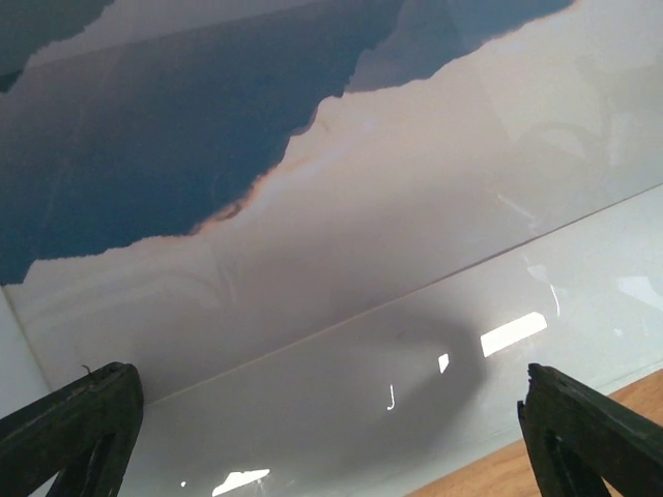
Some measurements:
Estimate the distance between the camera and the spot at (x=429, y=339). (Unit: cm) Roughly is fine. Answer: 11 cm
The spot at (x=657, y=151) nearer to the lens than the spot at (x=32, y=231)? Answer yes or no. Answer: no
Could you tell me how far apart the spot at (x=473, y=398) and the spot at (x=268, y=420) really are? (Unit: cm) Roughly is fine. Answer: 6 cm
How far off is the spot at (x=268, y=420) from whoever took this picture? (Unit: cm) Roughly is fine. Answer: 10 cm
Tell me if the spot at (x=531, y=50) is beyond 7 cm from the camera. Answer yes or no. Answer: yes
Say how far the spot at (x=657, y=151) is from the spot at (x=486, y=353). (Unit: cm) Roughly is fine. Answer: 8 cm
